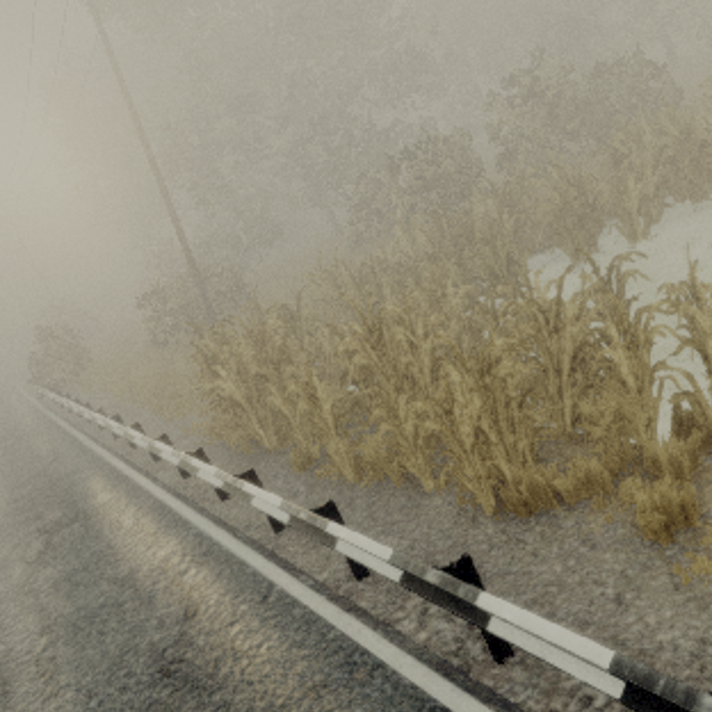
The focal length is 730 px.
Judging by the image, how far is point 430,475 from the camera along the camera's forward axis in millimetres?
8021

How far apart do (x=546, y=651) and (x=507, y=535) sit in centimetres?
265

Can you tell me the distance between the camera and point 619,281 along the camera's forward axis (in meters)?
10.5

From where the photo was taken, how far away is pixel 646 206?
15179mm

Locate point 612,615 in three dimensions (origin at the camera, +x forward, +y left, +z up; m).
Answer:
(5.09, -1.79, -1.84)

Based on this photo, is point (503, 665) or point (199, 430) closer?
point (503, 665)

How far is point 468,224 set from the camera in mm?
16916

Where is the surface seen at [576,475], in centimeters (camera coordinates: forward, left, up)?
(660, -195, -111)

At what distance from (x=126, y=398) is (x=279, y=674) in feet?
59.0

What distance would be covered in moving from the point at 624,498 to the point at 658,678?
310 centimetres

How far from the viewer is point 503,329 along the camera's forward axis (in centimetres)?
1032

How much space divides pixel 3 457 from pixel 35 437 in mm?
1347

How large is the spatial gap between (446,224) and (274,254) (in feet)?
92.2

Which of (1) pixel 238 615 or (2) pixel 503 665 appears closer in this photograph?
(2) pixel 503 665

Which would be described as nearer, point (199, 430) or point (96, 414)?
point (199, 430)

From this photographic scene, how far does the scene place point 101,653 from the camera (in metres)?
7.01

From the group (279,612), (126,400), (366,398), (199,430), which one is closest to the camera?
(279,612)

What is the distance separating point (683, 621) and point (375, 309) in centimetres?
1147

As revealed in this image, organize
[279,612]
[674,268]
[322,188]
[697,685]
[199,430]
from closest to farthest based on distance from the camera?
1. [697,685]
2. [279,612]
3. [674,268]
4. [199,430]
5. [322,188]

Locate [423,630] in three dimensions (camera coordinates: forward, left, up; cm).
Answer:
(566, -53, -222)

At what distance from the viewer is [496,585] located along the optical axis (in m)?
5.93

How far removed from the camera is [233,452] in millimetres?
12345

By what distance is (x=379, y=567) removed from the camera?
5475 mm
